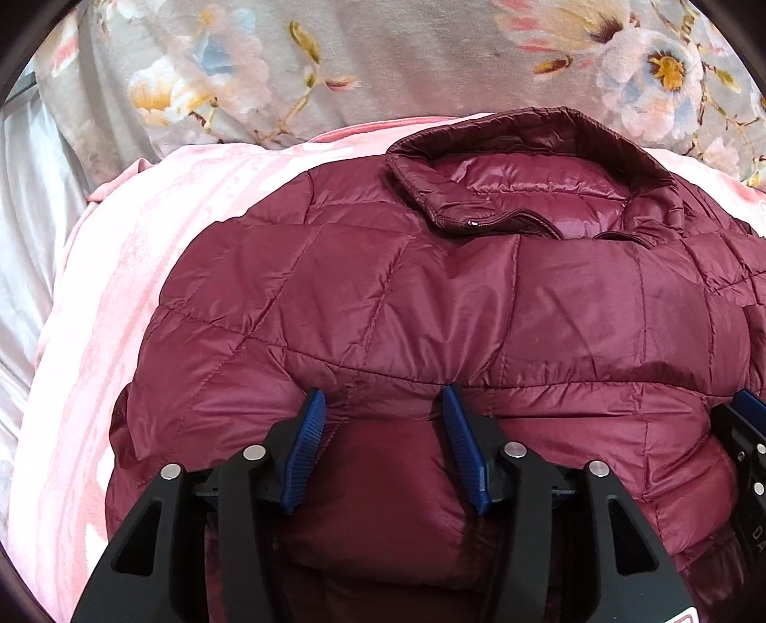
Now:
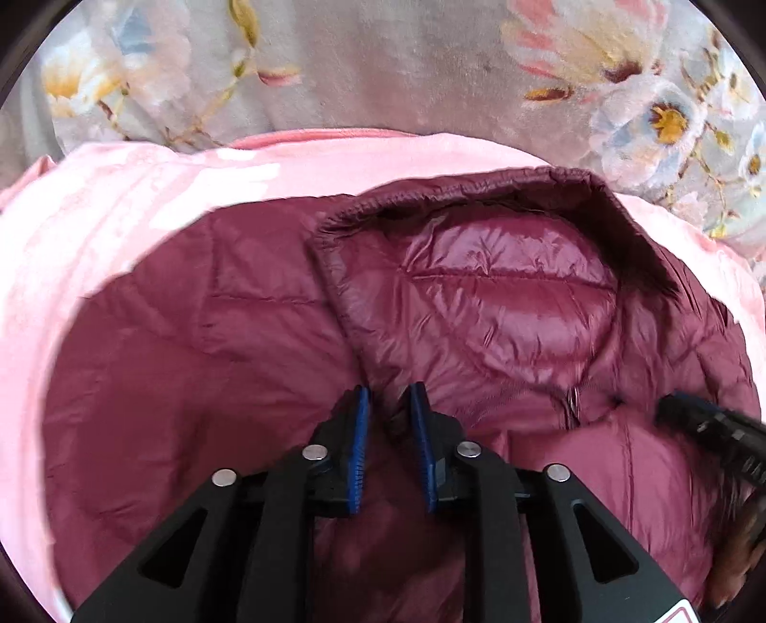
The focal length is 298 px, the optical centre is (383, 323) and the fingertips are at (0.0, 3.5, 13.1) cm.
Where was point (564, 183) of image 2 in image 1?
[547, 116]
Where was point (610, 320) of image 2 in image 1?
[620, 219]
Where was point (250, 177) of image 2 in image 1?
[333, 155]
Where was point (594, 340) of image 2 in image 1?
[604, 229]
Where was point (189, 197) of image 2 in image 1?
[286, 172]
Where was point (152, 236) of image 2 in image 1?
[260, 195]
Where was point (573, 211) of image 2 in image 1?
[573, 146]
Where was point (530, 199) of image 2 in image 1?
[534, 140]
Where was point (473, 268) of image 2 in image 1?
[497, 187]
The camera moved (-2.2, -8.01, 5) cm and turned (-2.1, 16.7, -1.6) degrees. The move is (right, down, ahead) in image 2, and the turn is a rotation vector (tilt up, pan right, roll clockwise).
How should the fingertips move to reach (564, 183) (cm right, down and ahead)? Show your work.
Match in image 1: (547, 116)
Lens distortion: too large to triangulate
Depth ≈ 14.0 cm
Right of the camera ≈ 10.8 cm
Down from the camera ≈ -8.4 cm
Offset = (right, down, depth) - fingertips = (10.8, -8.4, 14.0) - (0.0, 3.5, 13.1) = (10.8, -11.9, 0.9) cm
Is that point where the fingertips would close? no
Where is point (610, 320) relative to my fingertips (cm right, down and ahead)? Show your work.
Match in image 1: (620, 219)
Lens distortion: too large to triangulate
Depth ≈ 15.3 cm
Right of the camera ≈ 14.8 cm
Down from the camera ≈ -0.2 cm
Offset = (right, down, depth) - fingertips = (14.8, -0.2, 15.3) - (0.0, 3.5, 13.1) = (14.8, -3.7, 2.2) cm
Is that point where the fingertips would close? no
